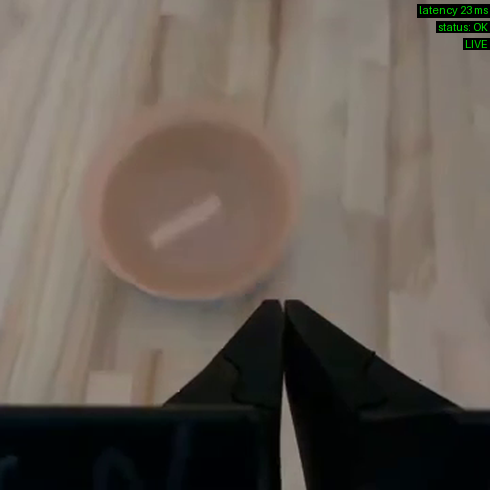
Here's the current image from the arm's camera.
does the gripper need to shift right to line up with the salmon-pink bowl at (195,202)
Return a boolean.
False
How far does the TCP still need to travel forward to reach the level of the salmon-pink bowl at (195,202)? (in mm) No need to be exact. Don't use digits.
Three hundred twenty-six millimetres.
